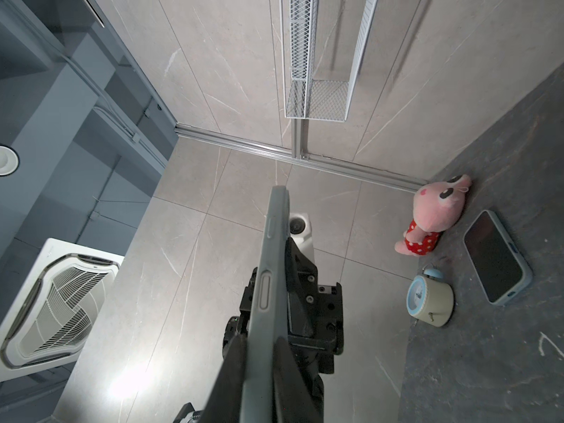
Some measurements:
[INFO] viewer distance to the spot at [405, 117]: 61 cm
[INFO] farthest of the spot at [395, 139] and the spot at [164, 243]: The spot at [164, 243]
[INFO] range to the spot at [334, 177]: 87 cm
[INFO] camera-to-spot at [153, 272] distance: 79 cm
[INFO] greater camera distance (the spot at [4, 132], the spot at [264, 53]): The spot at [4, 132]
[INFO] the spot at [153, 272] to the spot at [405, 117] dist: 88 cm
